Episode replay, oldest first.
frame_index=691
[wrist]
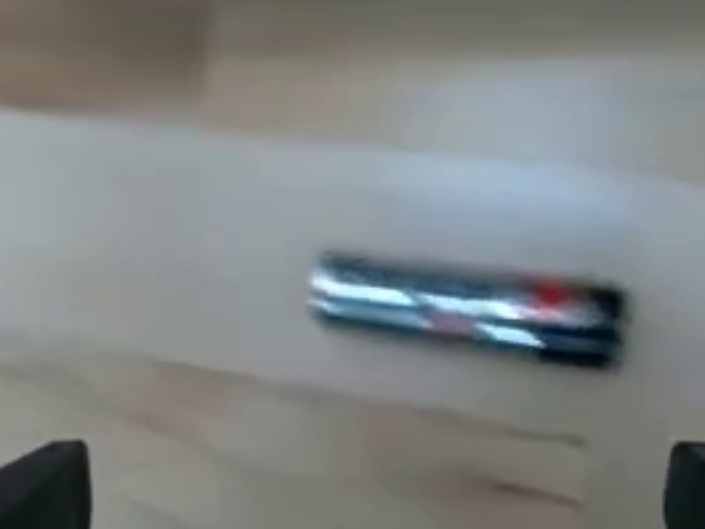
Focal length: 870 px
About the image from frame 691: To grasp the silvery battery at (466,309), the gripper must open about 1.3 cm.
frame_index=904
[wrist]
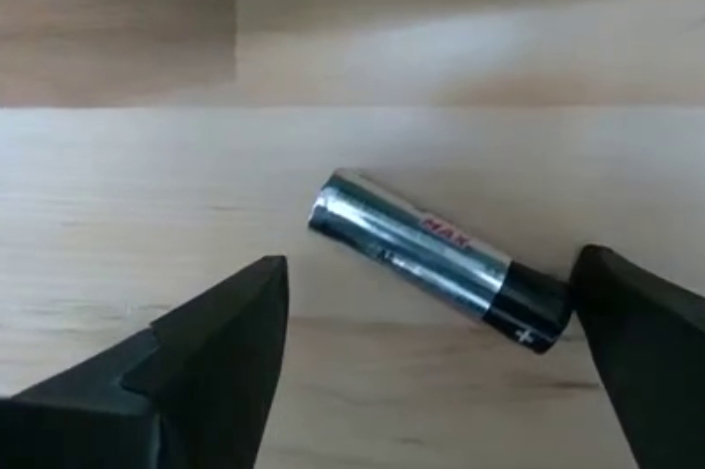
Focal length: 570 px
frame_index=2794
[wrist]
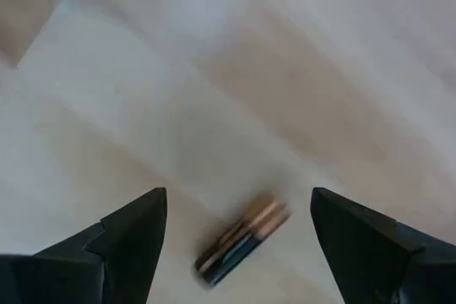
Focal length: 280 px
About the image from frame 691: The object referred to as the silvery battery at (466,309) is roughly 5.4 cm long.
